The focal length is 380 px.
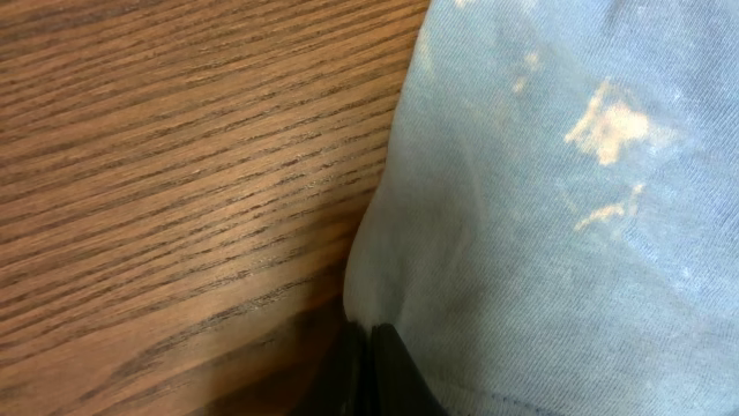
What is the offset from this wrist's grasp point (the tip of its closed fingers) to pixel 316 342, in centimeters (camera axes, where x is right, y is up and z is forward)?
(-1.3, -0.1, 0.4)

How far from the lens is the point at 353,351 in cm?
7.6

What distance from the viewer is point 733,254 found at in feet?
0.314

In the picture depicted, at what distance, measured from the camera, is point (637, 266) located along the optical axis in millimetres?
95

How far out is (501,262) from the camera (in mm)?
94

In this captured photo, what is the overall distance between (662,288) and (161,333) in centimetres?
12.9

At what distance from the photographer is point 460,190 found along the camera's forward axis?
9.7cm

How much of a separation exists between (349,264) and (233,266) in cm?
3.0

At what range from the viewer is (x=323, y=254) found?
0.326ft

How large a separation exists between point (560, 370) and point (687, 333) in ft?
0.113

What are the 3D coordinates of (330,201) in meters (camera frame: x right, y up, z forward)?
(-0.009, 0.001, 0.100)

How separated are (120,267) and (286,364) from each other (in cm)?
4.9

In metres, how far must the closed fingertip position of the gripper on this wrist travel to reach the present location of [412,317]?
0.014

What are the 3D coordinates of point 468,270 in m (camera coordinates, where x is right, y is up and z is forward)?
(0.026, -0.016, 0.094)

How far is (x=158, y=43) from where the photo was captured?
9.8 cm

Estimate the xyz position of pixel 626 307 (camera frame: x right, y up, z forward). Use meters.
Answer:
(0.066, -0.026, 0.094)

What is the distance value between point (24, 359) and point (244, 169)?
7.1cm

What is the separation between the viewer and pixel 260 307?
0.097 metres

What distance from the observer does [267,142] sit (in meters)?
0.099

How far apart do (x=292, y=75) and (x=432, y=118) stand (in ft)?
0.128

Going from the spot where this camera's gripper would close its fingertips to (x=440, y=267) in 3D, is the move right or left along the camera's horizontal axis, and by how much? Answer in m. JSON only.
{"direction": "right", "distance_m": 0.019}
